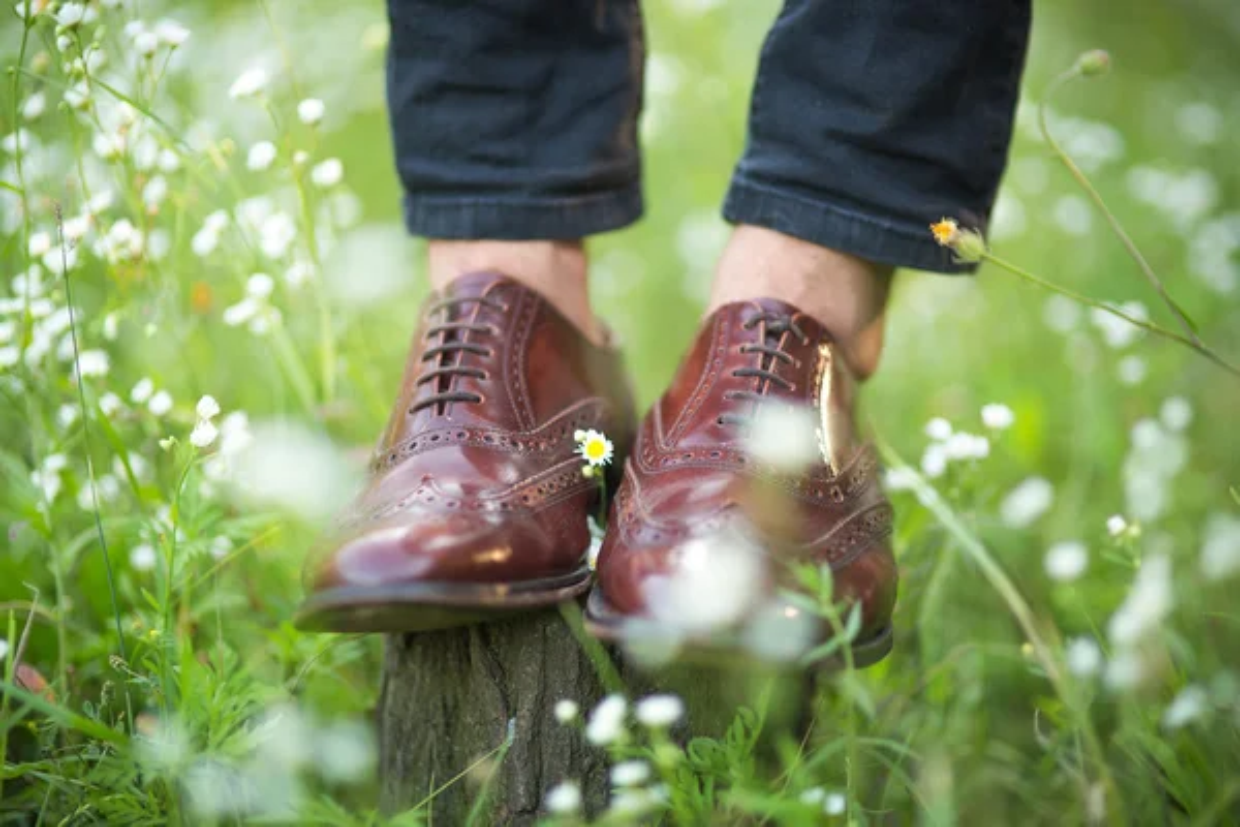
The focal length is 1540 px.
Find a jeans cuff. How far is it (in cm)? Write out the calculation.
Pixel: (840, 228)
Opposite edges: (728, 195), (976, 267)
Apparent size = sqrt((976 - 728)**2 + (267 - 195)**2) = 258 px
True size ~ 10.6 cm
Depth = focal length * true size / apparent size = 1540 * 10.6 / 258 = 63.3 cm
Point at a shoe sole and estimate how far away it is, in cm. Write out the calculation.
Pixel: (714, 644)
Opposite edges: (585, 623), (879, 660)
Apparent size = sqrt((879 - 585)**2 + (660 - 623)**2) = 296 px
True size ~ 10.4 cm
Depth = focal length * true size / apparent size = 1540 * 10.4 / 296 = 54.1 cm
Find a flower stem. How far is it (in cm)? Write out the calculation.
Pixel: (1106, 209)
Opposite edges: (1046, 87), (1203, 352)
Apparent size = sqrt((1203 - 1046)**2 + (352 - 87)**2) = 308 px
True size ~ 10.8 cm
Depth = focal length * true size / apparent size = 1540 * 10.8 / 308 = 54.0 cm
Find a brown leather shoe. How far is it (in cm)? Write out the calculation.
Pixel: (745, 495)
Opposite edges: (691, 648), (807, 317)
Apparent size = sqrt((807 - 691)**2 + (648 - 317)**2) = 351 px
True size ~ 13.3 cm
Depth = focal length * true size / apparent size = 1540 * 13.3 / 351 = 58.4 cm
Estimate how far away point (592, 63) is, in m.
0.685
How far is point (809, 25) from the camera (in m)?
0.629
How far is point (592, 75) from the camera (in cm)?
68.4
